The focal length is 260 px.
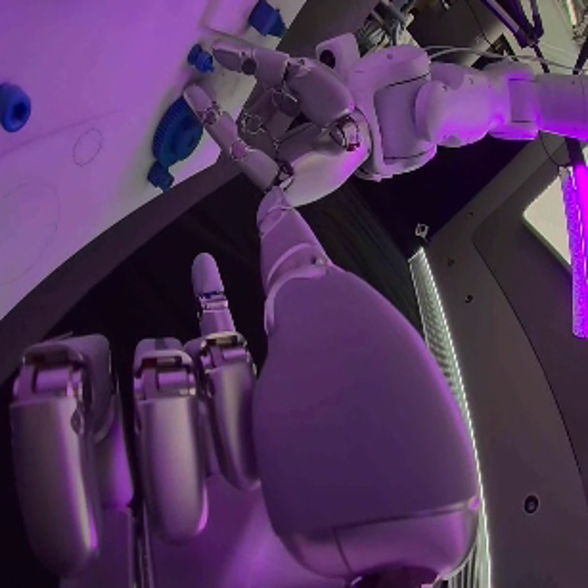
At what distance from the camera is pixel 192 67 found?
0.171 m

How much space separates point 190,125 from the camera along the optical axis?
0.669 ft

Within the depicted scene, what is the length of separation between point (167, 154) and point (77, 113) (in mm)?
108

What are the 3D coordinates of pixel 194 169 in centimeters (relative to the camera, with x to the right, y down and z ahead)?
(-13.5, -13.9, 32.6)

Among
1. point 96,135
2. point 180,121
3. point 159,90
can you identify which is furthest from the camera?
point 180,121

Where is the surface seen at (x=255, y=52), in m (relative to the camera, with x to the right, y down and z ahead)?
(-0.027, -0.150, 0.167)

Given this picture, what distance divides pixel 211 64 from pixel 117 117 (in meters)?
0.079

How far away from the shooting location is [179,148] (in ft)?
0.681

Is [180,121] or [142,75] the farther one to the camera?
[180,121]

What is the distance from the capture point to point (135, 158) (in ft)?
0.593

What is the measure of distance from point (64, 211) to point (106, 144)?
4.8 centimetres

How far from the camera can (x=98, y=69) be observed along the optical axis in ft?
0.310

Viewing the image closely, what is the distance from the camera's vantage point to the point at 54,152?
9.9 cm

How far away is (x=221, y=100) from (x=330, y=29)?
310 mm

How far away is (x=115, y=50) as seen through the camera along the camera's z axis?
0.317 feet

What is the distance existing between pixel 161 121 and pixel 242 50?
0.264 feet

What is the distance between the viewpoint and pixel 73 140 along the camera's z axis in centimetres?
10.8

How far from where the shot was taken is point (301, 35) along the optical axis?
0.322 meters

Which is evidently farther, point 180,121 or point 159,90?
point 180,121

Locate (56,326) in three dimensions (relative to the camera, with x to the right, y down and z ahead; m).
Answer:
(-0.251, 0.024, 0.201)

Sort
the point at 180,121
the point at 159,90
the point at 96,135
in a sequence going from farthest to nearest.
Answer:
the point at 180,121 → the point at 159,90 → the point at 96,135

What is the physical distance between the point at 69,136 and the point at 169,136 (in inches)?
3.85
